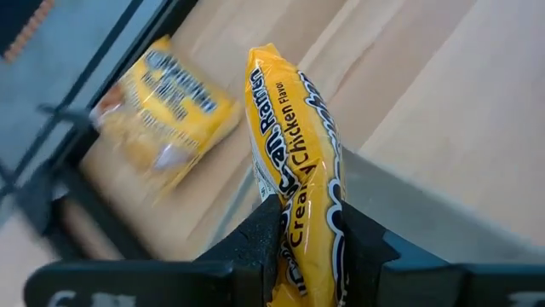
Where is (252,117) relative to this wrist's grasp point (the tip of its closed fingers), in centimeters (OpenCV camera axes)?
(-2.0, -3.6, 0.8)

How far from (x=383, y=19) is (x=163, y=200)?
272 mm

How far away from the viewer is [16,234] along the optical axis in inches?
11.92

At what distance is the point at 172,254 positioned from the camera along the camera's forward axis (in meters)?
0.267

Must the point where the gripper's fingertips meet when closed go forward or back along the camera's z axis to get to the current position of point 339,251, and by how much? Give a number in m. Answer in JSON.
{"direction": "back", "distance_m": 0.031}

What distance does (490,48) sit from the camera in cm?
22.0

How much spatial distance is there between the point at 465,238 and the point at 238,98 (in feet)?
0.738

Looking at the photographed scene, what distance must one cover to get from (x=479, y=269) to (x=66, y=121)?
386 millimetres

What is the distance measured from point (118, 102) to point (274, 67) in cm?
21.7

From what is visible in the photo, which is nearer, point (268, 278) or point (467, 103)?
point (268, 278)

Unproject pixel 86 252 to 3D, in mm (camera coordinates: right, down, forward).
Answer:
(-195, 100, 282)

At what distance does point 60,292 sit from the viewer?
0.120 feet

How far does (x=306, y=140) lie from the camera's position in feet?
0.319

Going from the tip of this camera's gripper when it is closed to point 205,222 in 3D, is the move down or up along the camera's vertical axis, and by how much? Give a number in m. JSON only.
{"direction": "down", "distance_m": 0.044}

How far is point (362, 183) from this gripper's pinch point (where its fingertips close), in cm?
13.7

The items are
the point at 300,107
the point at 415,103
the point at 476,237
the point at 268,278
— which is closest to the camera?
the point at 268,278

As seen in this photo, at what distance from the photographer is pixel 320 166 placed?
9.1 centimetres

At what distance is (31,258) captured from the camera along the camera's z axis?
0.293 metres

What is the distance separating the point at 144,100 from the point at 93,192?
0.115 metres

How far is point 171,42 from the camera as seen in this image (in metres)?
0.303

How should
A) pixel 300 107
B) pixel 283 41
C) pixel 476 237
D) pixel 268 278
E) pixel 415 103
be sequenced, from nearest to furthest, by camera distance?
1. pixel 268 278
2. pixel 300 107
3. pixel 476 237
4. pixel 415 103
5. pixel 283 41

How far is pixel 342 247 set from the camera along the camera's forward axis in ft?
0.263

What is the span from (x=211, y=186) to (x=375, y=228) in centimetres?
21.1

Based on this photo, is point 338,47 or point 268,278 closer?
point 268,278

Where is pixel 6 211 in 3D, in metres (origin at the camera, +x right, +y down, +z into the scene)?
(-0.308, 0.064, 0.313)

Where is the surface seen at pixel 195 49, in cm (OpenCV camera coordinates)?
(-8.5, -11.4, 29.5)
